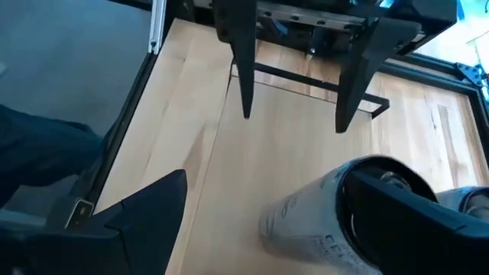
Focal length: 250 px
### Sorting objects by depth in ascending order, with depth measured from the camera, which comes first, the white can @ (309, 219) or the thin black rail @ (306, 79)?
the white can

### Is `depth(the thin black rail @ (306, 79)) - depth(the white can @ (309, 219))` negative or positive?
positive

